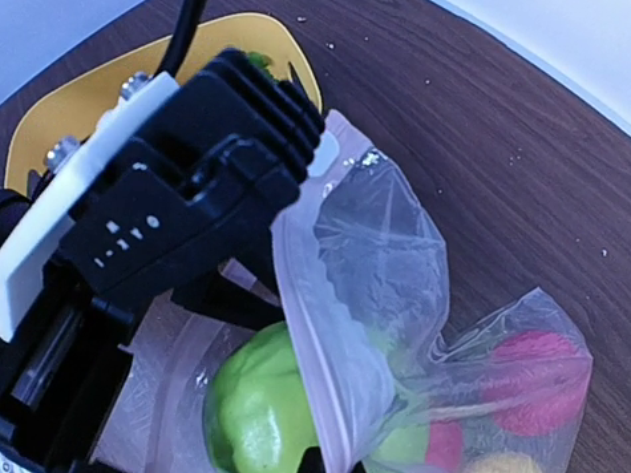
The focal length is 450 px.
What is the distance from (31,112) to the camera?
411mm

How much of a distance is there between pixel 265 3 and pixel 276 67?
0.23 m

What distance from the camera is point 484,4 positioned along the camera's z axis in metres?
0.53

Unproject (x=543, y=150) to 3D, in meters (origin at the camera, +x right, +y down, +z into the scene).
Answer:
(0.249, -0.093, 0.443)

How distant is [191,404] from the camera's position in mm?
367

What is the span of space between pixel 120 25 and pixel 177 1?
10.5 centimetres

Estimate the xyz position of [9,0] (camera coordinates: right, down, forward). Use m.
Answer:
(-0.509, -0.386, 0.556)

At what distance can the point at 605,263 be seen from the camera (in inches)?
14.93

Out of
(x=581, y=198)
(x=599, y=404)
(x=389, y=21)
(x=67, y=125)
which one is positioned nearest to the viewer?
(x=599, y=404)

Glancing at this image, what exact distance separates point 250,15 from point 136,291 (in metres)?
0.39

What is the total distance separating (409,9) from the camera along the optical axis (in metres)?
0.57

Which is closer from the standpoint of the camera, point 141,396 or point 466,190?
point 141,396

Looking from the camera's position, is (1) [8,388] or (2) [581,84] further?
(2) [581,84]

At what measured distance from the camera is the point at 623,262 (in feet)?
1.23

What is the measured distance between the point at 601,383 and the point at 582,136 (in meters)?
0.28

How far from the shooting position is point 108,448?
36.2 centimetres

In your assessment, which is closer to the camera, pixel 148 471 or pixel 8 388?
pixel 8 388

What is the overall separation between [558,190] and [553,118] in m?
0.10

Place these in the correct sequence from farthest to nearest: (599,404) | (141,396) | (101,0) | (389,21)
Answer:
1. (101,0)
2. (389,21)
3. (141,396)
4. (599,404)

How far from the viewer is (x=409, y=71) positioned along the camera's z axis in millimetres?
514

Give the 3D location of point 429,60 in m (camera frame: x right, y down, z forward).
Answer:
(0.141, -0.219, 0.519)

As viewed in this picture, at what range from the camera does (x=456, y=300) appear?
0.39 meters

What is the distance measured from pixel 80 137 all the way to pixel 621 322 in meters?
0.61
